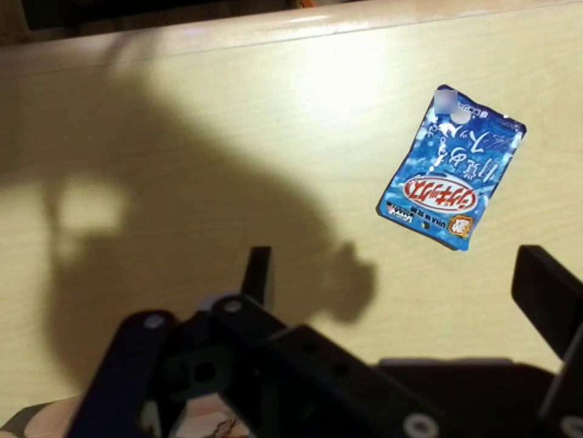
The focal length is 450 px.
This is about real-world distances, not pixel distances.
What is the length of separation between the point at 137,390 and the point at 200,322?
0.102 ft

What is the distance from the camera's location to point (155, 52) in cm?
36.0

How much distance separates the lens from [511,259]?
0.396 meters

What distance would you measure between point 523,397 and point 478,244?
333mm

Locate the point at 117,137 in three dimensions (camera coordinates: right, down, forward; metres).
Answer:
(-0.141, -0.066, 0.370)

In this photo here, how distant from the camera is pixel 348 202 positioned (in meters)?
0.382

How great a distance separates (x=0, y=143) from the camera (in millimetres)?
369

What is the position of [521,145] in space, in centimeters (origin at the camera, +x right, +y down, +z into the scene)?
(20.0, -6.4, 37.8)

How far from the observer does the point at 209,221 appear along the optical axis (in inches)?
14.99

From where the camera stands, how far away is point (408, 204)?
381mm

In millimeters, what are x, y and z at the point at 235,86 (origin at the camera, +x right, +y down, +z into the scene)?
(-45, -108, 365)

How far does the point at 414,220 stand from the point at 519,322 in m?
0.145

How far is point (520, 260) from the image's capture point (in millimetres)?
154

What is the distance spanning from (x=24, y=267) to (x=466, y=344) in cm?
39.3

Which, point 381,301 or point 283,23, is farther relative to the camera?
point 381,301

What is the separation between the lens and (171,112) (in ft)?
1.205

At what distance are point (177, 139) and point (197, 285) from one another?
125 mm

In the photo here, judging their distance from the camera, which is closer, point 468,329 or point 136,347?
point 136,347

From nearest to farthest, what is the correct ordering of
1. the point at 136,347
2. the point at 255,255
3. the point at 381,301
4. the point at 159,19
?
the point at 136,347, the point at 255,255, the point at 381,301, the point at 159,19

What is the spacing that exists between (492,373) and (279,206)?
0.971 ft

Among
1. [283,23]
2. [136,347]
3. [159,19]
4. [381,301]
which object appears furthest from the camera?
[159,19]

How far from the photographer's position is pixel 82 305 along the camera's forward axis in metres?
0.389
